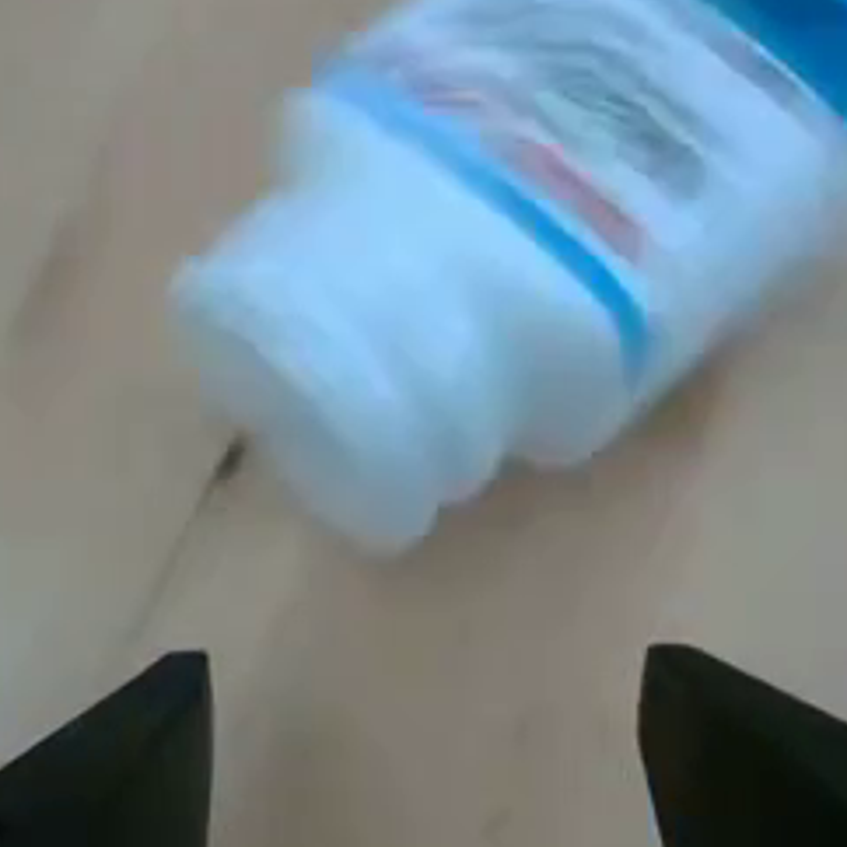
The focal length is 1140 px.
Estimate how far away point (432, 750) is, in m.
0.14
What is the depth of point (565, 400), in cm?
11.9
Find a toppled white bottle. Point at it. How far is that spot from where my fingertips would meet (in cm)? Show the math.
Where the fingertips would meet: at (427, 704), depth ≈ 11.0 cm
Toppled white bottle: at (593, 162), depth ≈ 11.4 cm
Forward = object depth − fingertip depth = 11.4 − 11.0 = 0.4 cm
Right of the fingertips ≈ 1.7 cm
Down from the fingertips ≈ -5.4 cm
Straight-line distance = √(forward² + right² + down²) = √(0.4² + 1.7² + (-5.4)²) = 5.7 cm
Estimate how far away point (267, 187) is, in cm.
15.3
